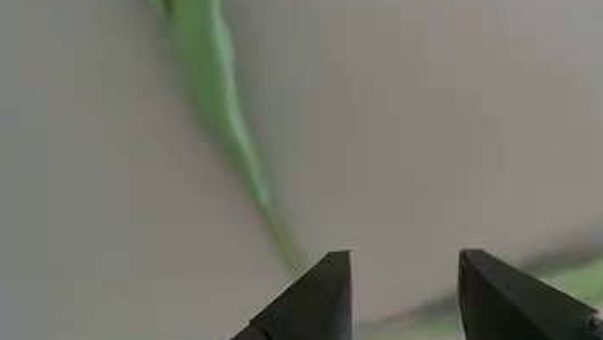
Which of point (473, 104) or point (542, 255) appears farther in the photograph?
point (542, 255)

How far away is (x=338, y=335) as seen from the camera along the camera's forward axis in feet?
0.29

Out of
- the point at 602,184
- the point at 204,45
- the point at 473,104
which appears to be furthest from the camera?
the point at 602,184

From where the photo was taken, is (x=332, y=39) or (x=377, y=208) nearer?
(x=332, y=39)

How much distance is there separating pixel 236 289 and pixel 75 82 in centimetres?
10.7

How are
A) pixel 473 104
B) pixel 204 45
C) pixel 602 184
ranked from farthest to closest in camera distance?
pixel 602 184, pixel 473 104, pixel 204 45

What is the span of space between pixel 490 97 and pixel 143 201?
0.14 metres

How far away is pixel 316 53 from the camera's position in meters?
0.19

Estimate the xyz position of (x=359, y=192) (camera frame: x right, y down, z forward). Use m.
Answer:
(0.024, 0.009, 0.224)

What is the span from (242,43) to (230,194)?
5.9 cm

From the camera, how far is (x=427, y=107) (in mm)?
209

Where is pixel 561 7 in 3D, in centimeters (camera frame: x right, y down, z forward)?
(9.6, -6.0, 19.6)

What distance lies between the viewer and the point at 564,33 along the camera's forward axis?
20.1 cm

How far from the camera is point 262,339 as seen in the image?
6.7 cm

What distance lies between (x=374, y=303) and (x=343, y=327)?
16.6 cm

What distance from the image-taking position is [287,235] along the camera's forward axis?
22.9 cm

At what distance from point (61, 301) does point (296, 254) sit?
9.5 cm

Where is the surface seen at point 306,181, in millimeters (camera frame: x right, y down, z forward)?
(2, 4, 217)

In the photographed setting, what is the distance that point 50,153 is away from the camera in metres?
0.19

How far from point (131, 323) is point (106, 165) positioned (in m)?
0.08

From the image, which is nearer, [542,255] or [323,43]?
[323,43]

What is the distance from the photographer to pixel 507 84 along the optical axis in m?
0.21

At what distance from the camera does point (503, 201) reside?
23.7 centimetres
